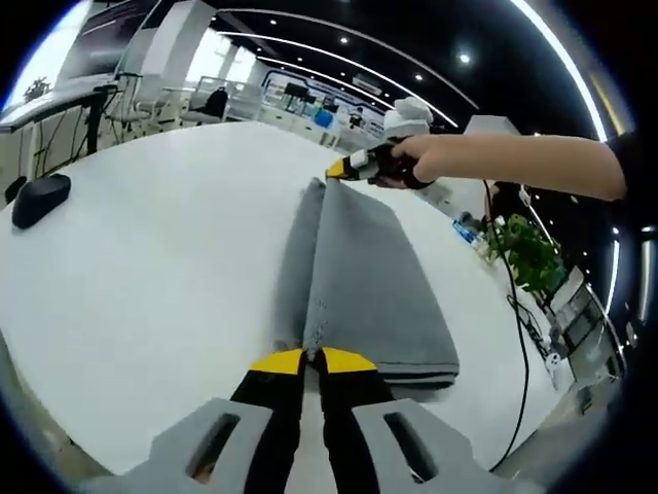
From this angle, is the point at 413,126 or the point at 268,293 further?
the point at 413,126

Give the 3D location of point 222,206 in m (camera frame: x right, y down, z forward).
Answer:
(-0.118, -0.053, 0.241)

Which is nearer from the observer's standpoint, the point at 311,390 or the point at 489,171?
the point at 311,390

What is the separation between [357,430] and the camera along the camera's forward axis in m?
0.046

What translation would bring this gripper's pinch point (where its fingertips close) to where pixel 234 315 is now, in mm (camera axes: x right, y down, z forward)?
(-59, -4, 19)

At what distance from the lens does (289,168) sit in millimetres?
467

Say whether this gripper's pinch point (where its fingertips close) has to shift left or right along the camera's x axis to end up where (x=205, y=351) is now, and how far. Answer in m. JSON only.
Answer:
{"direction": "left", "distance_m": 0.070}

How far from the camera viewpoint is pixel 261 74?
4.801 metres

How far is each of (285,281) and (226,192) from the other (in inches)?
6.38

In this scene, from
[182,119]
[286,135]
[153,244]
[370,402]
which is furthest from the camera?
[182,119]

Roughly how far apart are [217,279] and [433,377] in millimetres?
191

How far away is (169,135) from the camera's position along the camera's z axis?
363 mm

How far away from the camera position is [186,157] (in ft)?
1.000

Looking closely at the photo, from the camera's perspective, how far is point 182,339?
0.110 m

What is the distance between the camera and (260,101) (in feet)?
7.268

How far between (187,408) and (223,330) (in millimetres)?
61

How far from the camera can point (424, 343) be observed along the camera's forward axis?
16.0 cm

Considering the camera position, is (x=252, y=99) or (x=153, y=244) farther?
(x=252, y=99)

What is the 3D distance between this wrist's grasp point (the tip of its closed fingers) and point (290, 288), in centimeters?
6.8

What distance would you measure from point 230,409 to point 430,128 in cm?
35.6

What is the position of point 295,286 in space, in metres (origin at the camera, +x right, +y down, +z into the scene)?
(-0.022, 0.032, 0.190)

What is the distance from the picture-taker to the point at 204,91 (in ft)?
6.166

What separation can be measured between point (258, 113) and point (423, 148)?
109.78 inches

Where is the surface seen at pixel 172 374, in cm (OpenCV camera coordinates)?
(-8.6, 7.1, 8.9)

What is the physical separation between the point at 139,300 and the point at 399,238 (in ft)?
1.107

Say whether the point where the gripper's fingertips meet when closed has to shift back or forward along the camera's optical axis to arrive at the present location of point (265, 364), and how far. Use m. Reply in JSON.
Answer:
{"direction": "back", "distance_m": 0.040}

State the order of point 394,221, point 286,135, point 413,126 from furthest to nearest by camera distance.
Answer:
point 286,135
point 394,221
point 413,126
